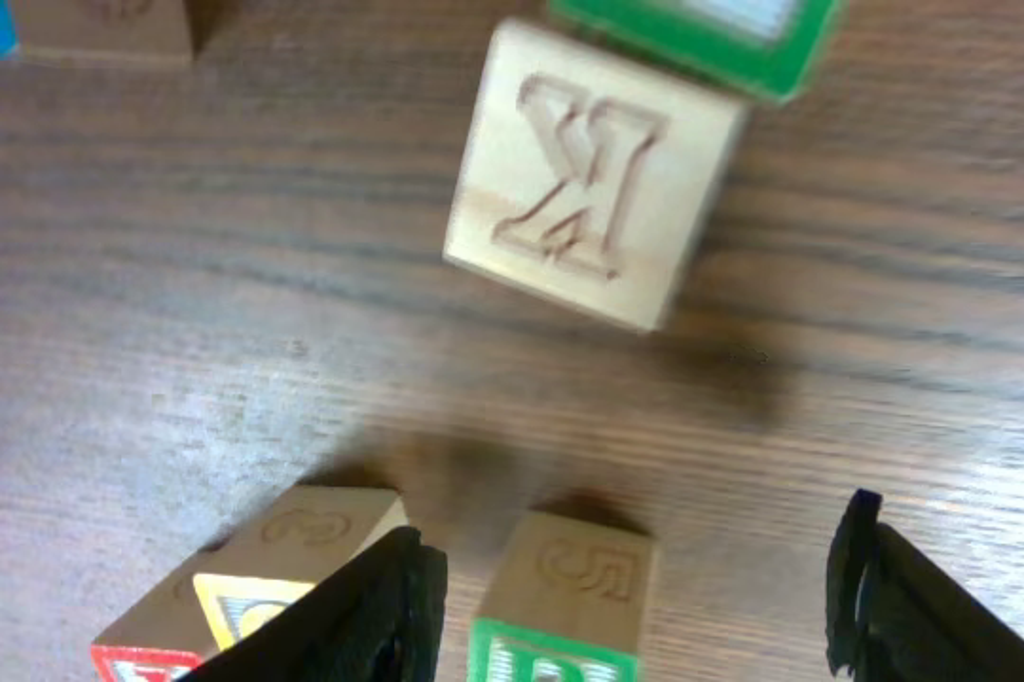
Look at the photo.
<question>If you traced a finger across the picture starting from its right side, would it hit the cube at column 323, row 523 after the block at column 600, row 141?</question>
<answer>Yes.</answer>
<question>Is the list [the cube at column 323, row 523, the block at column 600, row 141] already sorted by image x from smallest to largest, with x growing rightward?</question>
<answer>Yes.</answer>
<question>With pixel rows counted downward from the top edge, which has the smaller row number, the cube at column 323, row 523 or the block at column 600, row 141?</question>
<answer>The block.</answer>
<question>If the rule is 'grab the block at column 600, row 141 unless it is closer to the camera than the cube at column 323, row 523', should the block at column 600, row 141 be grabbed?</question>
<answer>No.</answer>
